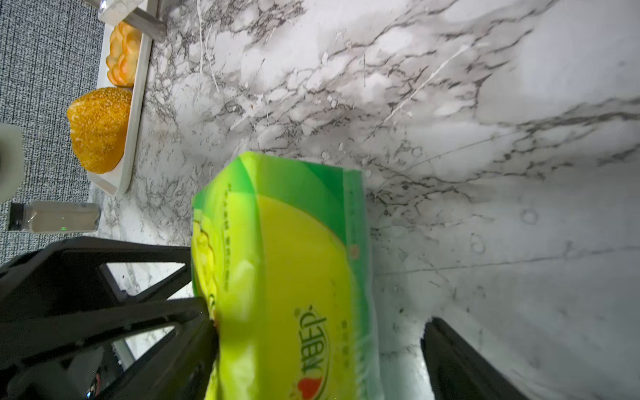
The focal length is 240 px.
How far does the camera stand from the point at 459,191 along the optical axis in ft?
0.379

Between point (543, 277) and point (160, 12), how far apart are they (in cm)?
50.5

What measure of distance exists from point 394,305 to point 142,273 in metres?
0.348

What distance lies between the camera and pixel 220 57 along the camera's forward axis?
0.823 feet

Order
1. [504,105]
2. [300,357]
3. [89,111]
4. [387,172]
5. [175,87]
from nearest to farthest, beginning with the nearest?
[300,357]
[504,105]
[387,172]
[175,87]
[89,111]

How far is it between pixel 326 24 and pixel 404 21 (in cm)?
5.9

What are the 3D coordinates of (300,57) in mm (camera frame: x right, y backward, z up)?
(-15, -183, 101)

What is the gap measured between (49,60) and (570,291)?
84.3 centimetres

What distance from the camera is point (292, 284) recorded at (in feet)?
0.289

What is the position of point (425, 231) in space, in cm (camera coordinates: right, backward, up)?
(5.4, -12.3, -1.5)

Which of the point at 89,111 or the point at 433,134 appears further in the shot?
the point at 89,111

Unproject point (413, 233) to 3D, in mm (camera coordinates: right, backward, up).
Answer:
(49, -127, -16)

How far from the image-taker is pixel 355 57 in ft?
0.509

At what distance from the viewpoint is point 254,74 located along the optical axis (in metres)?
0.215

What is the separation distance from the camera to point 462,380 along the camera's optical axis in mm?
75

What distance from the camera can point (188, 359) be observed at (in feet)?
0.254

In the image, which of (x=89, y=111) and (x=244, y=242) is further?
(x=89, y=111)

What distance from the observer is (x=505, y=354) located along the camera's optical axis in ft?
0.333

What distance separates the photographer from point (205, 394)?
0.301 feet

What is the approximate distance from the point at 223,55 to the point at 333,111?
16.1 cm

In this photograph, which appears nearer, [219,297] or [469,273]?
[219,297]

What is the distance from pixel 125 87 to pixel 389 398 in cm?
50.3

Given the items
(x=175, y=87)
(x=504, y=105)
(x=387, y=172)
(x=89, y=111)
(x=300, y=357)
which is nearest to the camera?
(x=300, y=357)
